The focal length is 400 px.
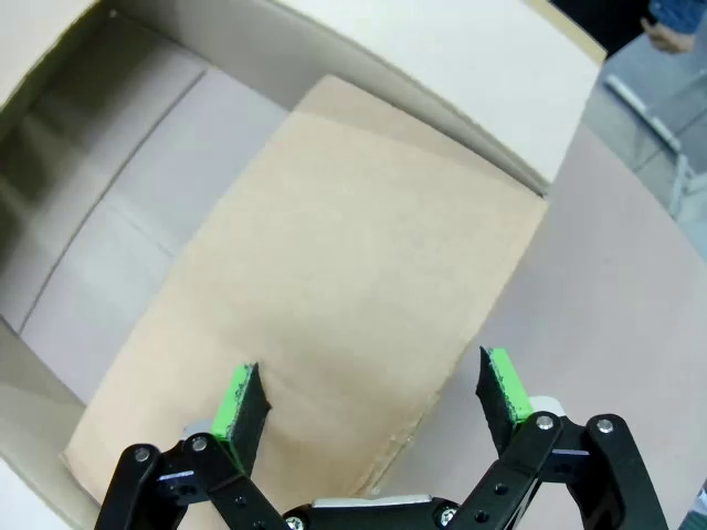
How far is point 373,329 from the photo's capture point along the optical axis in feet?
0.494

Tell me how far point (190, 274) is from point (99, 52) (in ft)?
0.779

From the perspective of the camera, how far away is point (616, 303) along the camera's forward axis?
277 millimetres

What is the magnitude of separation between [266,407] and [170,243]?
144 millimetres

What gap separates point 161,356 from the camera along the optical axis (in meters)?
0.147

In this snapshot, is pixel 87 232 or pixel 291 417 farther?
pixel 87 232

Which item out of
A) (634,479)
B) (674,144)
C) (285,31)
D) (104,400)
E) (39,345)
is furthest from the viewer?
(674,144)

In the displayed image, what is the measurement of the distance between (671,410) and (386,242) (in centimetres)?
33.5

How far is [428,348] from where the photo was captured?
0.150 meters

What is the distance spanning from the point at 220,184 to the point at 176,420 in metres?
0.154

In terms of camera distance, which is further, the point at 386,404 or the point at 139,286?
the point at 139,286

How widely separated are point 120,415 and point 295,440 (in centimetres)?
7.5

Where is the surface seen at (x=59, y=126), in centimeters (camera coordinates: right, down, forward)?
(-22.2, -11.0, 23.2)

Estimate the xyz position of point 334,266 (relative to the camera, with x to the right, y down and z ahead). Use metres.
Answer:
(-0.008, -0.002, 0.154)

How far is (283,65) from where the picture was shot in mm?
205

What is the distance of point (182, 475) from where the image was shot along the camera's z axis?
89 millimetres

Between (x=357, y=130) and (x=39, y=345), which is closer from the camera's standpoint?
(x=357, y=130)

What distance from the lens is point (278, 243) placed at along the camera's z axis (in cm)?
15.6

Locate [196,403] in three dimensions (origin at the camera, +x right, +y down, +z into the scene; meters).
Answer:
(-0.061, 0.051, 0.143)

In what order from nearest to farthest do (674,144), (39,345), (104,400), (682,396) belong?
1. (104,400)
2. (39,345)
3. (682,396)
4. (674,144)

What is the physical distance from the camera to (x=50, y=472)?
14.1 cm

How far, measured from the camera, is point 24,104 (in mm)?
215

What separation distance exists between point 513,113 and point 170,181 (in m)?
0.206
